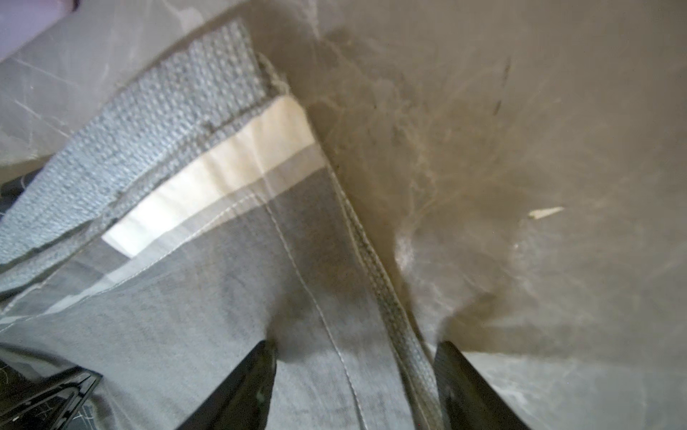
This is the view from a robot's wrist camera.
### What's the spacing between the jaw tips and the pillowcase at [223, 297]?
About 2.2 inches from the pillowcase at [223, 297].

